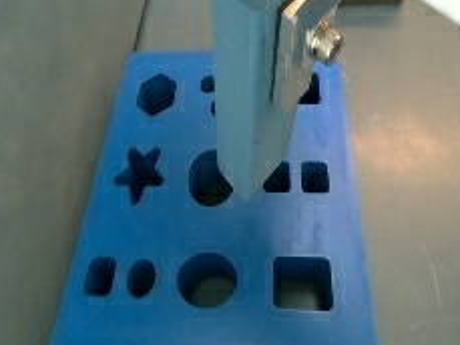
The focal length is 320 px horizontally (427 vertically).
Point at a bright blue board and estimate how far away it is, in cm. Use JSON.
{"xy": [318, 323], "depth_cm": 22.0}
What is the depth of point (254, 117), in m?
0.143
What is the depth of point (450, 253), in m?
0.283
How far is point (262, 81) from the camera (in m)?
0.131
